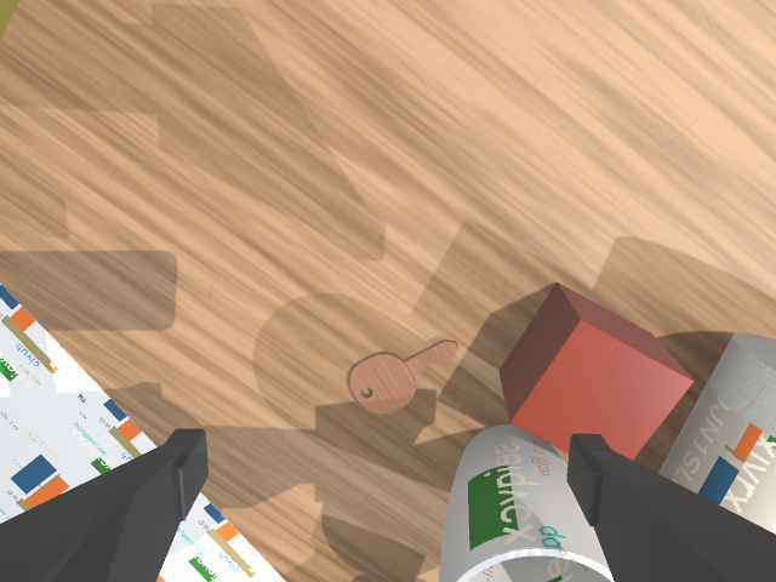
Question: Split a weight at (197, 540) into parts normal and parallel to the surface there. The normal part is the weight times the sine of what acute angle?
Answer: 90 deg.

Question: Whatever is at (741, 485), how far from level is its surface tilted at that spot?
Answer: 50 deg.

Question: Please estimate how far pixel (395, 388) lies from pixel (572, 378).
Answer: 6.4 cm.

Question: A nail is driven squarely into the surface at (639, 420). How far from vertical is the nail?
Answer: 0 deg.

